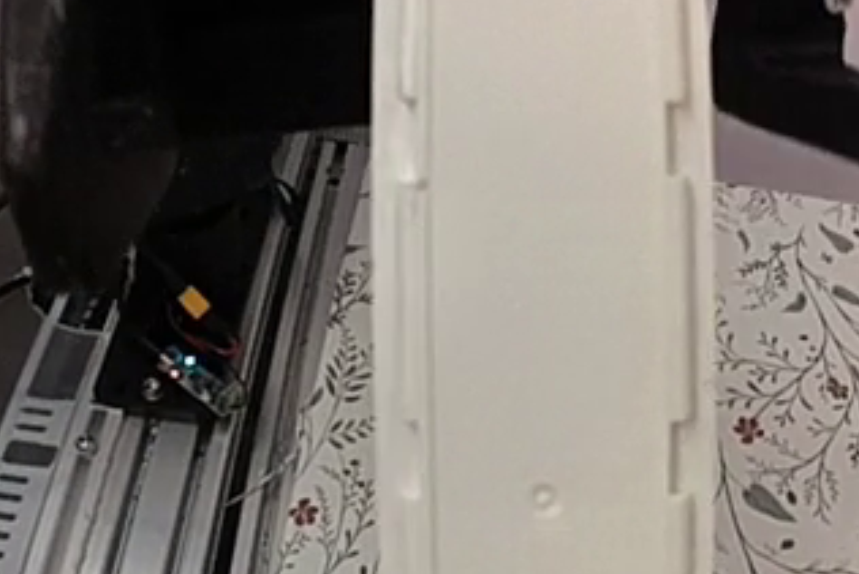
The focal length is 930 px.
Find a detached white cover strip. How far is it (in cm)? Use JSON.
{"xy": [542, 164], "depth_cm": 7.6}
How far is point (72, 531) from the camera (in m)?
0.401
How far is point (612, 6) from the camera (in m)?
0.076
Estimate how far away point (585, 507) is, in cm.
7.6
